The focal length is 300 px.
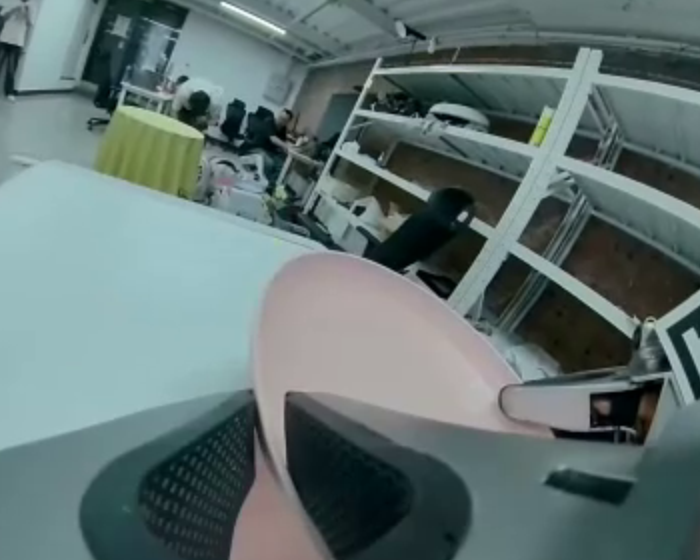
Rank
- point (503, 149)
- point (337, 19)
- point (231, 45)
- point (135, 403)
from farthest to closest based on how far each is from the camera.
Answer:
1. point (231, 45)
2. point (337, 19)
3. point (503, 149)
4. point (135, 403)

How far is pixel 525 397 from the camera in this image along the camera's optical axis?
0.221 meters

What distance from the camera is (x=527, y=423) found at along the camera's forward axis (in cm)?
22.0

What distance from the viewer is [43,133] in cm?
193.2

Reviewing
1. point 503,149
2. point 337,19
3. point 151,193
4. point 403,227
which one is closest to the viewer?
point 151,193

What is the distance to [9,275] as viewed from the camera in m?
0.166

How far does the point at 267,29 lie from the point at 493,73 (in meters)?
4.899

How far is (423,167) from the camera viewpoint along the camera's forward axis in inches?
109.84

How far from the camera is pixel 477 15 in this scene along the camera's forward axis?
2365 mm

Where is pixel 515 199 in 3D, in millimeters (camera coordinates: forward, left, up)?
(1358, -780, 352)

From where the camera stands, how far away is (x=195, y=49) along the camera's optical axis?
4.097 m

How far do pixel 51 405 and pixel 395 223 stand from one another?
1.997 m

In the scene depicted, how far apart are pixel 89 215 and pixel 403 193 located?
284.9cm

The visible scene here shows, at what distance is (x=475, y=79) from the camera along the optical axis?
175.7cm

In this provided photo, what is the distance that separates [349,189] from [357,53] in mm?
3228

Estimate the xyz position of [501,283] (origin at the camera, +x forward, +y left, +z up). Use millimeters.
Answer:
(2004, -999, -36)

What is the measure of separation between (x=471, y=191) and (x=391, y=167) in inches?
42.71

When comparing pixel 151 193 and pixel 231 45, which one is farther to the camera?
pixel 231 45

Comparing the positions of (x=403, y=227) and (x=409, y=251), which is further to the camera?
(x=409, y=251)

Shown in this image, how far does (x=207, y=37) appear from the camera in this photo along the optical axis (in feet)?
13.355

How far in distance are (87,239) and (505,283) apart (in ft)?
7.095

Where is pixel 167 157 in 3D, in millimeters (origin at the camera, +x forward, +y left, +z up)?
(1443, 1044, 710)

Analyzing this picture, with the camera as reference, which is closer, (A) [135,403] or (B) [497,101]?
(A) [135,403]
